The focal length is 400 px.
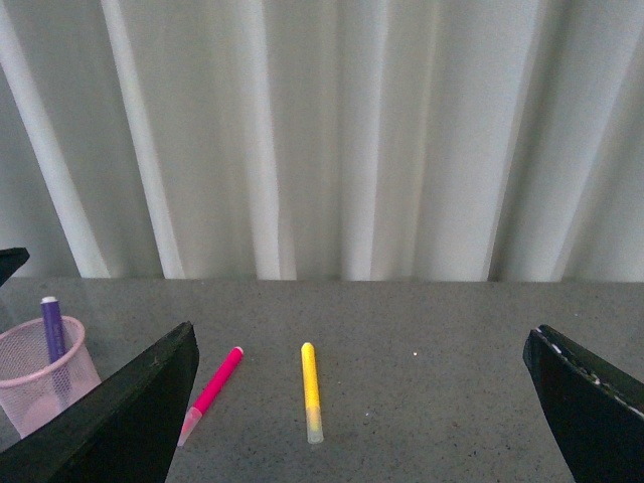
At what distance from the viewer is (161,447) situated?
8.3 cm

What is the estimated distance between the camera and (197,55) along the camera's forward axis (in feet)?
1.691

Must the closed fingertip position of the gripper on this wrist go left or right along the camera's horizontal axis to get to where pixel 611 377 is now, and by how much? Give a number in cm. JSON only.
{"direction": "right", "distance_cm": 4.8}

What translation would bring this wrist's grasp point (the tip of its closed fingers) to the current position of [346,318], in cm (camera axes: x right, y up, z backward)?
(2.6, -7.8, -45.7)

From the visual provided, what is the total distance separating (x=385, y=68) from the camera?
48.3cm

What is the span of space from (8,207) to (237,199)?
356 millimetres

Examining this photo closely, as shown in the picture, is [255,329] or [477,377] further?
[255,329]

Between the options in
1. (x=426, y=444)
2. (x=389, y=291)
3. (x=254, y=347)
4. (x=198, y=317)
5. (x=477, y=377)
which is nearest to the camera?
(x=426, y=444)

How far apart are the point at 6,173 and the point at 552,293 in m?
0.847

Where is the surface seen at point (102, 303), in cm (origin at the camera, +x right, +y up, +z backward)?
(-32.9, -8.5, -59.4)

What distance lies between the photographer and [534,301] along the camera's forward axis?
1.931 feet

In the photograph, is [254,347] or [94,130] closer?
[254,347]

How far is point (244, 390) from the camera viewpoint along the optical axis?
0.448 meters

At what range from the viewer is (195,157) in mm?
575

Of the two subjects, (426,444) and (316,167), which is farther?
(316,167)

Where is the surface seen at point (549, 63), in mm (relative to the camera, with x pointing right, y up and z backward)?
(289, 232, -504)

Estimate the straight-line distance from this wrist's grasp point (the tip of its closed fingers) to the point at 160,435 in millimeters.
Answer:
48

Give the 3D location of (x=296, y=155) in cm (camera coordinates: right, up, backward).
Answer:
(-3.7, 12.8, -56.6)

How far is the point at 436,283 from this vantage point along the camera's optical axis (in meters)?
0.637

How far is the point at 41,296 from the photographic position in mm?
610

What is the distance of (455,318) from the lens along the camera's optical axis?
554 millimetres

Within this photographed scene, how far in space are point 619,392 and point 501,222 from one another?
593 millimetres

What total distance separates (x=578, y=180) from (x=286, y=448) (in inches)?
19.99

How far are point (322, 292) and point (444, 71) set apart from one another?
1.153ft

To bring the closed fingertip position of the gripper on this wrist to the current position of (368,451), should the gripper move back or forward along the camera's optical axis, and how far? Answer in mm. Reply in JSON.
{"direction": "forward", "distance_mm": 281}

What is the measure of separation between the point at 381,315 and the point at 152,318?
32.3 centimetres

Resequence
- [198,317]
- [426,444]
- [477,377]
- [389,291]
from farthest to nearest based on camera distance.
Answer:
[389,291]
[198,317]
[477,377]
[426,444]
